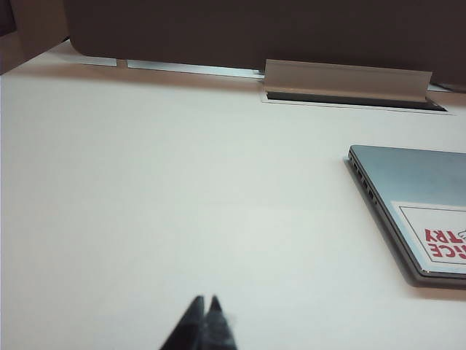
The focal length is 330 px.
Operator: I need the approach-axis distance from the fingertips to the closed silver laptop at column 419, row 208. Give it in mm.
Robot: It's 226 mm.
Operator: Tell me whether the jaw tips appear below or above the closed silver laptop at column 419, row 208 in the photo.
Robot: The jaw tips appear below the closed silver laptop at column 419, row 208 in the photo.
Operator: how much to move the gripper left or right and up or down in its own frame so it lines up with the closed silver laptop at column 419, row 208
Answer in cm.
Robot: Move 19.5 cm to the right and 11.9 cm down.
